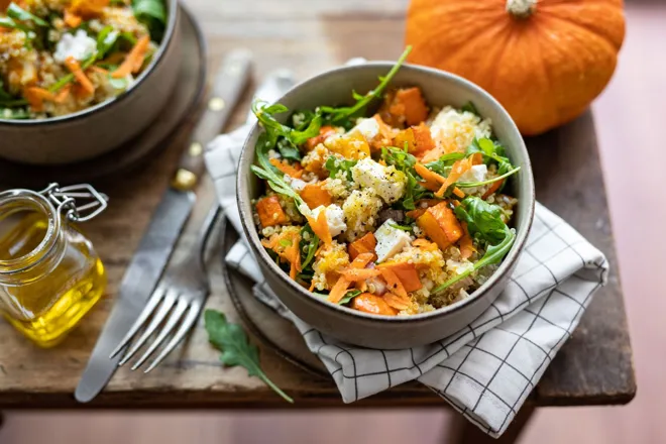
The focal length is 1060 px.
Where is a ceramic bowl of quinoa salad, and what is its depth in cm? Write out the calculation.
Location: (386, 201)
Edge pixels: (239, 167), (526, 235)
Size in pixels = sqrt((526 - 239)^2 + (235 - 167)^2) = 295 px
Actual size: about 14.9 cm
Depth = focal length * actual size / size in pixels = 1060 * 14.9 / 295 = 53.5 cm
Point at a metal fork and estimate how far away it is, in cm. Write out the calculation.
Location: (173, 302)
Edge pixels: (134, 368), (221, 209)
Size in pixels = sqrt((221 - 134)^2 + (368 - 209)^2) = 181 px
Actual size: about 10.1 cm
Depth = focal length * actual size / size in pixels = 1060 * 10.1 / 181 = 59.1 cm
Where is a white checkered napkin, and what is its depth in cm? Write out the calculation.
Location: (478, 347)
Edge pixels: (227, 262), (566, 338)
Size in pixels = sqrt((566 - 227)^2 + (338 - 262)^2) = 347 px
Actual size: about 18.0 cm
Depth = focal length * actual size / size in pixels = 1060 * 18.0 / 347 = 55.0 cm
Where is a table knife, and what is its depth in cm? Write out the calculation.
Location: (164, 225)
Edge pixels: (83, 401), (243, 52)
Size in pixels = sqrt((243 - 83)^2 + (401 - 52)^2) = 384 px
Actual size: about 22.2 cm
Depth = focal length * actual size / size in pixels = 1060 * 22.2 / 384 = 61.3 cm
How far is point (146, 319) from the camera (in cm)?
58.1
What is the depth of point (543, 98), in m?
0.605
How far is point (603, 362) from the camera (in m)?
0.574
